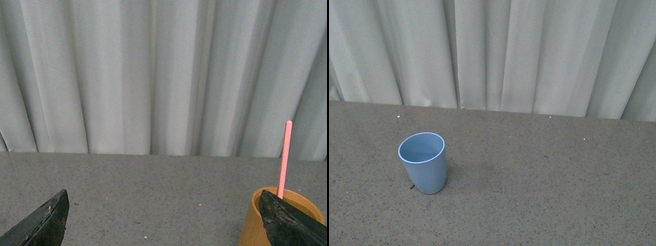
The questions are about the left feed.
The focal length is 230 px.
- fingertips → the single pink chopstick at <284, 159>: 0.285 meters
